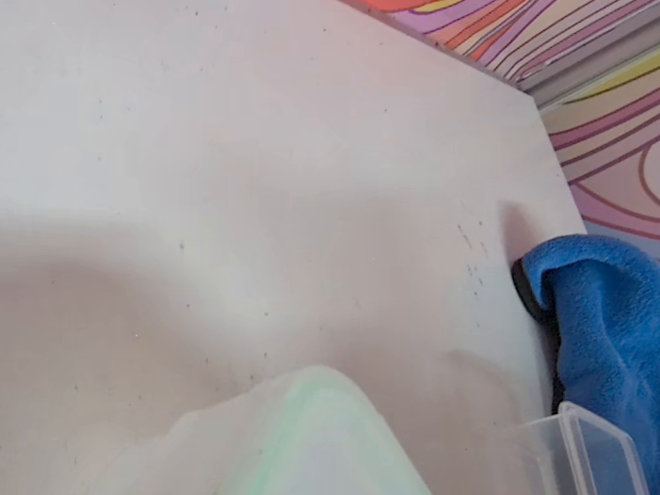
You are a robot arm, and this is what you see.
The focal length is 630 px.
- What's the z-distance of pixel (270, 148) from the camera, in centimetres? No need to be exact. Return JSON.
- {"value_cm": 32}
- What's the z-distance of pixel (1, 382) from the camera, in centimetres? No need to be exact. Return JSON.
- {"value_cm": 16}
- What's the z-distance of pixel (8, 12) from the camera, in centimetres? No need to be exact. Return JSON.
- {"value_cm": 21}
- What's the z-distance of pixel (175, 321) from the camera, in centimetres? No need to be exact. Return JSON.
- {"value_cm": 22}
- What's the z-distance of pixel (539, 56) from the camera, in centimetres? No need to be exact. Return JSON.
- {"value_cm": 79}
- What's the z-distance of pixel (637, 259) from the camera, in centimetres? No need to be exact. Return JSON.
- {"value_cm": 53}
